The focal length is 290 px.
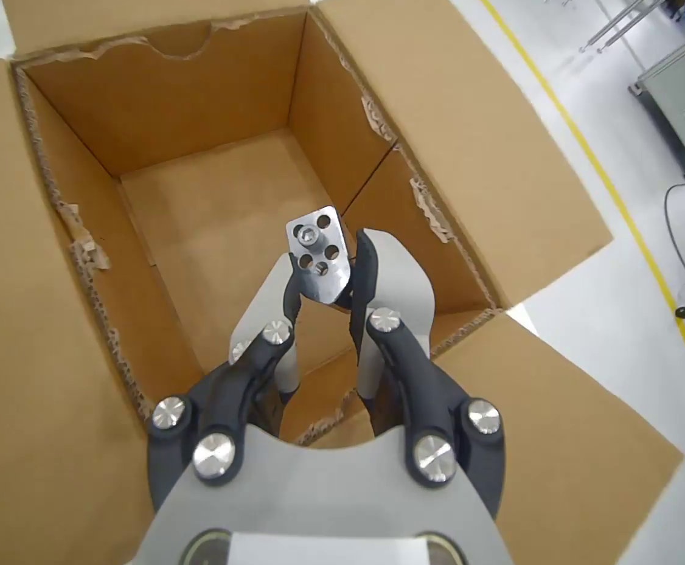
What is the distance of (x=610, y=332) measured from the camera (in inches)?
54.15

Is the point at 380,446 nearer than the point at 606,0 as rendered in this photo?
Yes

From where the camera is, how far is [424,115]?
8.61 inches

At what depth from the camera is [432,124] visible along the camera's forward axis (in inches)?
8.61

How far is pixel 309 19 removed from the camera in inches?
8.85

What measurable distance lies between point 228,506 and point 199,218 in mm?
318

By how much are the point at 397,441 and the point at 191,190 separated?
0.344 m

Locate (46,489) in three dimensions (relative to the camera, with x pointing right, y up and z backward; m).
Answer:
(-0.136, -0.097, -0.123)

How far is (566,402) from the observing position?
16.9 cm

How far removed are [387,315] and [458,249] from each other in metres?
0.153

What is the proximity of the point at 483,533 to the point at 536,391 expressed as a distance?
0.154 metres

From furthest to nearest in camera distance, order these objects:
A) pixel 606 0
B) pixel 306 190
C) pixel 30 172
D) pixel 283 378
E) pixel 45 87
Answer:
pixel 606 0 > pixel 306 190 > pixel 45 87 > pixel 30 172 > pixel 283 378

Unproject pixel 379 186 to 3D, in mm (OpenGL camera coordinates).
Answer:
(32, 89, -265)

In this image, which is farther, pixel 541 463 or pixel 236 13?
pixel 236 13

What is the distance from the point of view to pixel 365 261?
11.1cm

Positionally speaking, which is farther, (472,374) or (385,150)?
(385,150)

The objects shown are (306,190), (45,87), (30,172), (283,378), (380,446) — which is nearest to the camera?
(380,446)

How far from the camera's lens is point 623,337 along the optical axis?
4.582ft

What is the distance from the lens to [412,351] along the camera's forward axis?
0.082m

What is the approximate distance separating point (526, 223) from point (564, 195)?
0.148 ft

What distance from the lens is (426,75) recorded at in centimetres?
22.2

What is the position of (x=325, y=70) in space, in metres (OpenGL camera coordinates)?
(-0.017, 0.192, -0.244)

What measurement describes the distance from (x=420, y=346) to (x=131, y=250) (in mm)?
268
